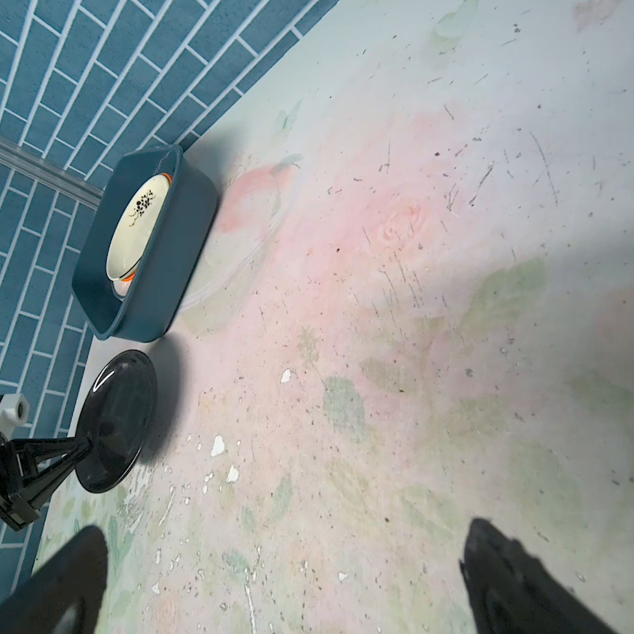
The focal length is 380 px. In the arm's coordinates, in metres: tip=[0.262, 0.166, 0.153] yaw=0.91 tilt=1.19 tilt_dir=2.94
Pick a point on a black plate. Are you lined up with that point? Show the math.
Black plate: at (120, 402)
Where the gripper would land, going straight down: (497, 546)
Offset right in the image ≈ -0.381 m
Offset up in the image ≈ 0.148 m
Image right, in the arm's axes = (cos(yaw), sin(yaw)) = (cos(0.91), sin(0.91)) = (0.614, 0.790)
Image up, in the arm's axes = (-sin(yaw), cos(yaw)) = (-0.790, 0.614)
Move = offset right * image right + offset up * image up = -0.381 * (0.614, 0.790) + 0.148 * (-0.790, 0.614) = (-0.351, -0.210) m
New position = tip + move = (0.262, 0.166) + (-0.351, -0.210) = (-0.089, -0.044) m
Distance to move = sqrt((-0.351)^2 + (-0.210)^2) = 0.409 m
Lined up (within 0.02 m)? 0.409 >= 0.02, so no
